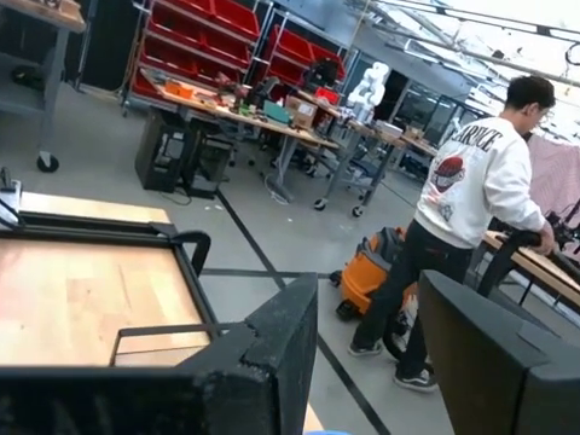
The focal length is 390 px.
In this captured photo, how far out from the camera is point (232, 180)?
3809 mm

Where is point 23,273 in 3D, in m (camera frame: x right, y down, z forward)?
(-0.436, 0.093, 0.684)

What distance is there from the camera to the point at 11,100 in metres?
2.452

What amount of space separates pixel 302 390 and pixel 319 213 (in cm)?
387.6

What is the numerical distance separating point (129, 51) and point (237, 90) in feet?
5.092

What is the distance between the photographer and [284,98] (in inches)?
148.37

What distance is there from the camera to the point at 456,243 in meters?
1.715

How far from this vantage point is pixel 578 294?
201.0 centimetres

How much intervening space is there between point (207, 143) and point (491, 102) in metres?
4.098

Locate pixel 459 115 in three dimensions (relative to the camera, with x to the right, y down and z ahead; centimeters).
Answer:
(243.3, -146.3, 537.3)

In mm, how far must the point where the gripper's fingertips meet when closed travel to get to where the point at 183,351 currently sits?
418

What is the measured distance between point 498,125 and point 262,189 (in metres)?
2.601

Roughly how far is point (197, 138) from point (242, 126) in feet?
1.674

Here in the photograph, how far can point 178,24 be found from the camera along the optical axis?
3.924 meters

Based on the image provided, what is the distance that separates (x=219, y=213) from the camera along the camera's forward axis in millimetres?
3098

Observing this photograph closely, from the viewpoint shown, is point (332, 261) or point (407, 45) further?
point (407, 45)

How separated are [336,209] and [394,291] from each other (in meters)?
2.313

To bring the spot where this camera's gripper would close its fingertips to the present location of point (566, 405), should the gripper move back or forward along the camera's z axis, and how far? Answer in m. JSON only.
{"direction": "back", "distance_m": 0.061}

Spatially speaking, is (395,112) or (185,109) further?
(395,112)

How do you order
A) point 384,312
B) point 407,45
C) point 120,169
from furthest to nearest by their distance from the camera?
point 407,45, point 120,169, point 384,312

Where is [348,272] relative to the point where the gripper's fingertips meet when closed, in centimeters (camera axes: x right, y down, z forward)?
(36.3, 33.7, 240.3)

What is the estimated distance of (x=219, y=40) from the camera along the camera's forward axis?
4.123 m

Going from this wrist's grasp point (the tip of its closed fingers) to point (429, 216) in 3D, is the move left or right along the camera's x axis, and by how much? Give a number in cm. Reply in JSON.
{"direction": "right", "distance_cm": 63.1}

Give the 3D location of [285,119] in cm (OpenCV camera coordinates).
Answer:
(-2.9, -88.7, 354.9)

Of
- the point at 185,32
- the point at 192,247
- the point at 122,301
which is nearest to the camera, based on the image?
the point at 122,301

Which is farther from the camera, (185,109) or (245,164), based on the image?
(245,164)

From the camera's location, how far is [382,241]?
245.5 cm
